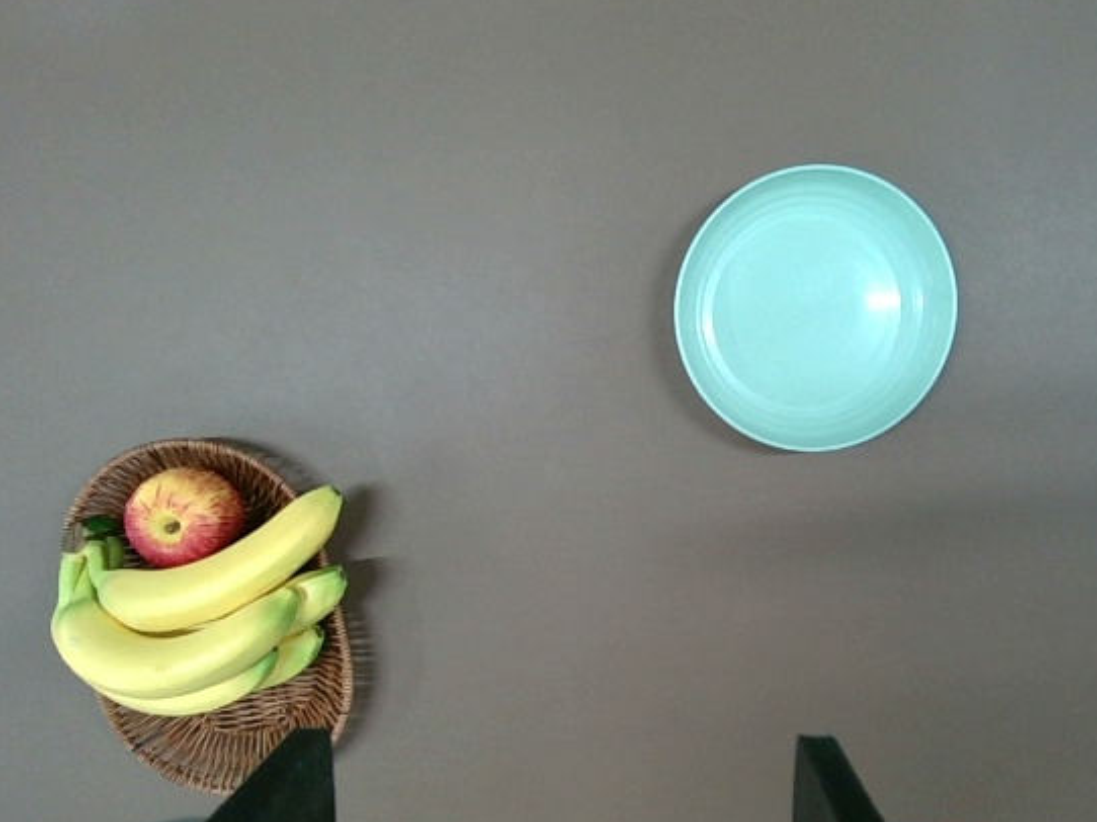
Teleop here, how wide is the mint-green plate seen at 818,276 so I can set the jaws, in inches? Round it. Around 8 in across.
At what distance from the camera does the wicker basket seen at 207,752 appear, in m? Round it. 0.62 m or so.
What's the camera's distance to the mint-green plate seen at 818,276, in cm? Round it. The camera is 57 cm from the mint-green plate seen at 818,276.
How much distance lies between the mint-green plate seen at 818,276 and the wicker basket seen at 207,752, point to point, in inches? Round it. Roughly 23 in.
